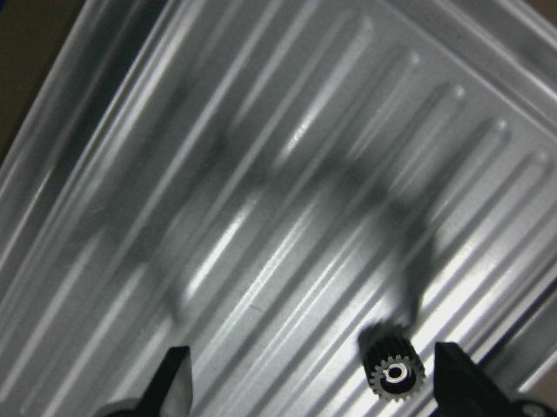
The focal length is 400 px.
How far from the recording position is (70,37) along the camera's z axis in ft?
0.436

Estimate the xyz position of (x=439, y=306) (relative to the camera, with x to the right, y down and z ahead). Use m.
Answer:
(0.061, 0.038, 0.156)

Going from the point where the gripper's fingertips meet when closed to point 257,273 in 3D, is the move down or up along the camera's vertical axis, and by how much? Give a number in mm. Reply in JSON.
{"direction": "up", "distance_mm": 33}

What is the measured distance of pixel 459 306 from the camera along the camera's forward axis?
0.156m

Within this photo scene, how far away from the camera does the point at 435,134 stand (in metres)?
0.139

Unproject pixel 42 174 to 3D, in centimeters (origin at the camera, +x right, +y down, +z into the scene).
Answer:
(-8.5, -1.2, 14.4)

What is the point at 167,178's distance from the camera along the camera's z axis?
14.4 cm

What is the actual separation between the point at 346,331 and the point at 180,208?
0.080 metres

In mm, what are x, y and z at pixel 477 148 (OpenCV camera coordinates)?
(68, -21, 140)

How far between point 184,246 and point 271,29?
8.2 centimetres

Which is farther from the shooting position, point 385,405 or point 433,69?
point 385,405

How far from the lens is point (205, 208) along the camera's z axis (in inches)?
5.78

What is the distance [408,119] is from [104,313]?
13.4 cm

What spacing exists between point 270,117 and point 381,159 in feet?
0.136

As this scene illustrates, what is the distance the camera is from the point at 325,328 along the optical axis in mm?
159

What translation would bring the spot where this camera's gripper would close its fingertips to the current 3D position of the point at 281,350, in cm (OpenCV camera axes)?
(-1.1, -0.1, 0.1)

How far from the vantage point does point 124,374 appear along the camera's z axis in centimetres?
16.5

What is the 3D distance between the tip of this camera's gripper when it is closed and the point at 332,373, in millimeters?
13

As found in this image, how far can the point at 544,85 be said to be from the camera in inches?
5.31

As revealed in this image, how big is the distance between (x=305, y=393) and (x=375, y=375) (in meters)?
0.032

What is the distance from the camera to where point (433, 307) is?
0.156 metres

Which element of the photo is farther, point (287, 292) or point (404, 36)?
point (287, 292)

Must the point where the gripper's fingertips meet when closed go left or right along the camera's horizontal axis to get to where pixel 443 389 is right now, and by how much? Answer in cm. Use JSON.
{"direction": "right", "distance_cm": 4.4}
